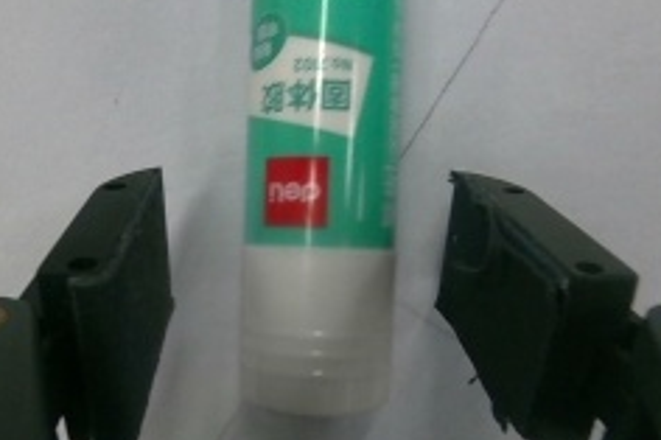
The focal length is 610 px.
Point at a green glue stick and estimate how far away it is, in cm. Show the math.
Location: (326, 35)
Endpoints: (247, 175), (396, 179)
Apparent size = √((396 − 247)² + (179 − 175)²) = 149 px
Real size ≈ 2.3 cm
Distance = focal length × real size ÷ apparent size = 610 × 2.3 ÷ 149 = 9.4 cm
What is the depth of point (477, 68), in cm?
10.9
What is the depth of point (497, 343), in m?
0.09
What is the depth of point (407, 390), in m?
0.12
